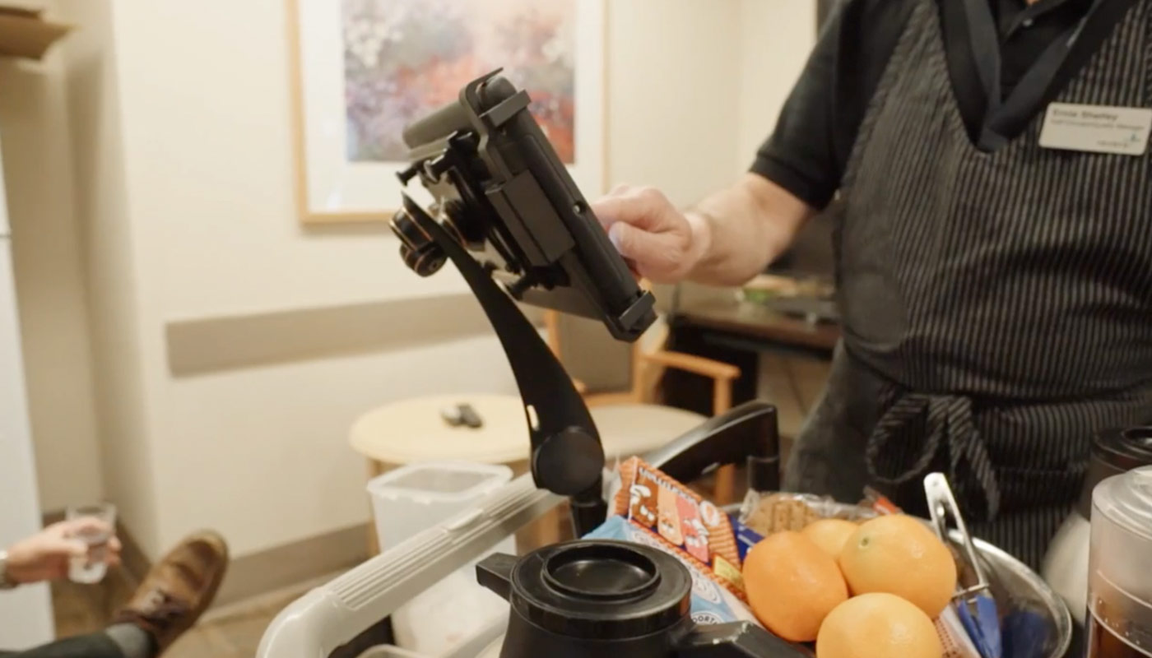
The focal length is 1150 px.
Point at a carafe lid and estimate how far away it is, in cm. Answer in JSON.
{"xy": [601, 589], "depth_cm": 66.8}
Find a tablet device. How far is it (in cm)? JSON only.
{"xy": [520, 210], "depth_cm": 75.3}
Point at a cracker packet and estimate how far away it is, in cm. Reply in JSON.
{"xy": [683, 523], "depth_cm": 86.0}
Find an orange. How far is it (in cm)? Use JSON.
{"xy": [792, 586], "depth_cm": 78.1}
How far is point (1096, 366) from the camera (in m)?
1.07
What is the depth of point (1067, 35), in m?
1.08
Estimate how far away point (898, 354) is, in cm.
113.1
